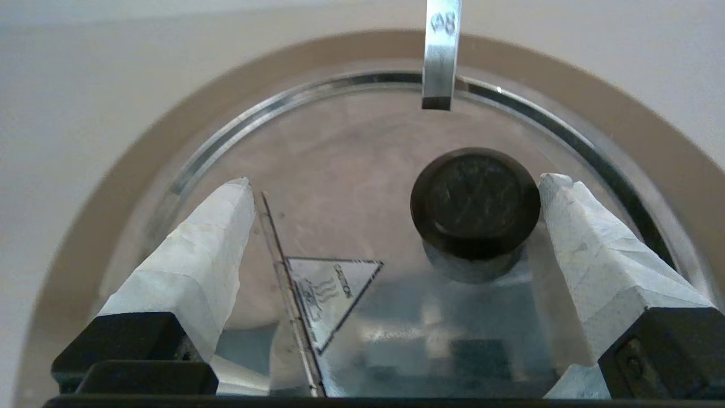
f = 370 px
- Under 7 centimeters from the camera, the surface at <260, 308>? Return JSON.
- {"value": false}
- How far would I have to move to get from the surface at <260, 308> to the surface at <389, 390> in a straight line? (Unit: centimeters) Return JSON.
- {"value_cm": 6.2}
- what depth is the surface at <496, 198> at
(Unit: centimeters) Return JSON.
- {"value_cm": 14.0}
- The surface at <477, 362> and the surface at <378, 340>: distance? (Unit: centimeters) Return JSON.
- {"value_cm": 3.9}
